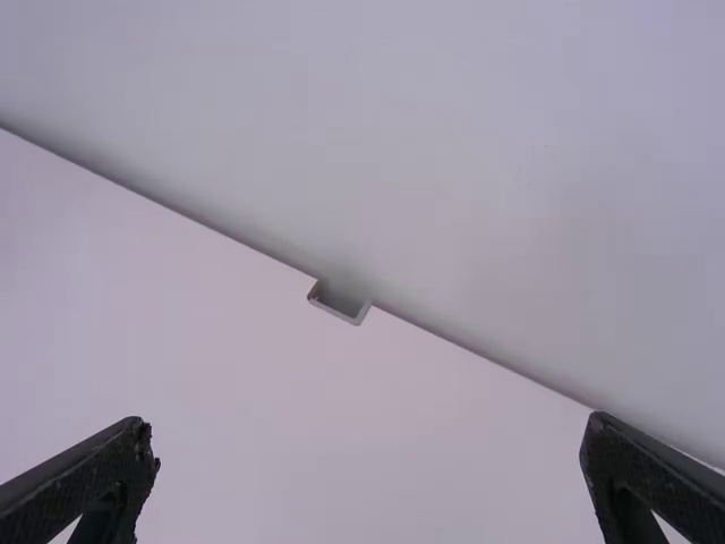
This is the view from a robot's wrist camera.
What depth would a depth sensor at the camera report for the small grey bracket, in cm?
50.8cm
